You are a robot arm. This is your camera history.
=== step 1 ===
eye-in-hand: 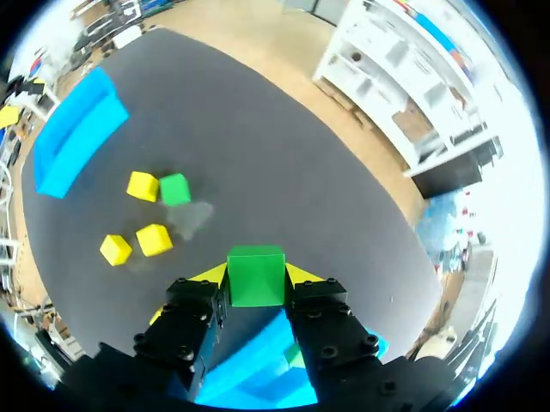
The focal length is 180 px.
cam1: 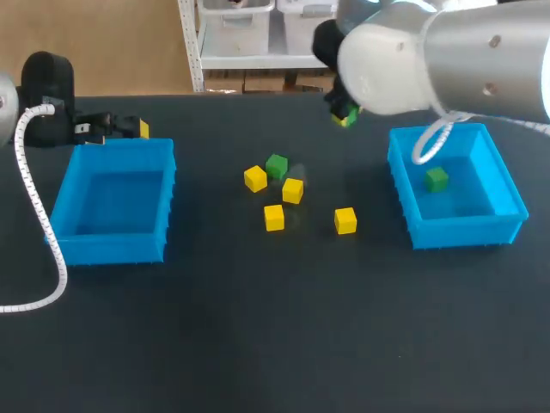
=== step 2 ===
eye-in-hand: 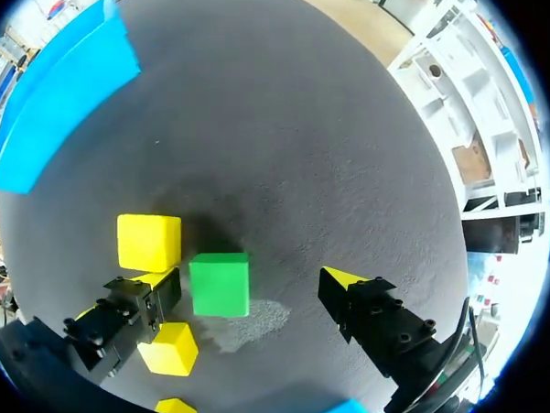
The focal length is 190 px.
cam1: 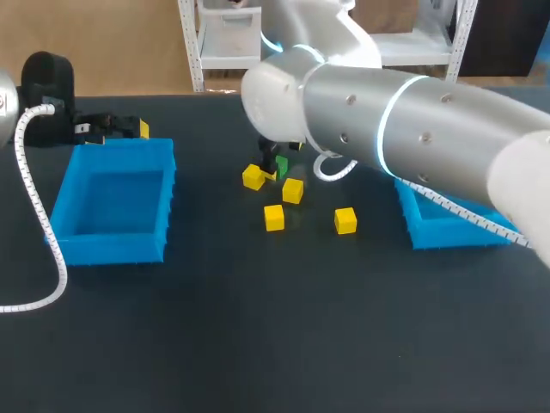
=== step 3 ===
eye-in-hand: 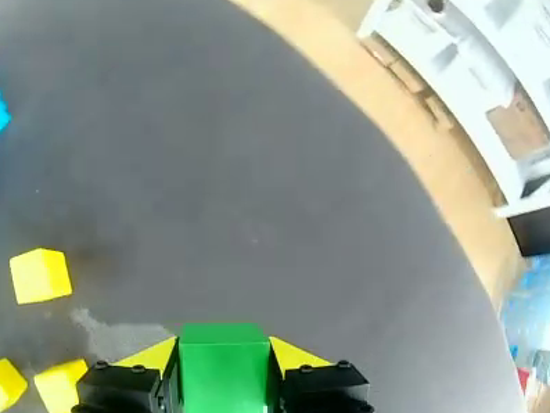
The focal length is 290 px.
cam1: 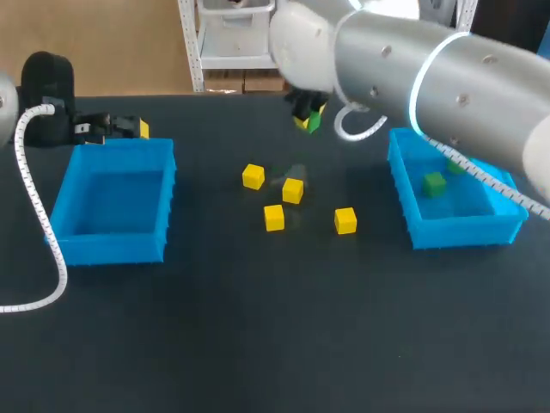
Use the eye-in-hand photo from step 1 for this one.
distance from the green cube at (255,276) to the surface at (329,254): 16.6 cm.
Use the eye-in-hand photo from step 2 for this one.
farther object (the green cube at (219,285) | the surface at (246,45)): The surface at (246,45).
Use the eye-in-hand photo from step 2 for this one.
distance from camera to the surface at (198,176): 11.2 cm.
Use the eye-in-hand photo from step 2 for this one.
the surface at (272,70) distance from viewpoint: 12.3 cm.
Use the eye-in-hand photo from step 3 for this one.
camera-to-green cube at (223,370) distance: 8.8 cm.
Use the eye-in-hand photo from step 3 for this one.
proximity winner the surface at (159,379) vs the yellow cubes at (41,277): The surface at (159,379).
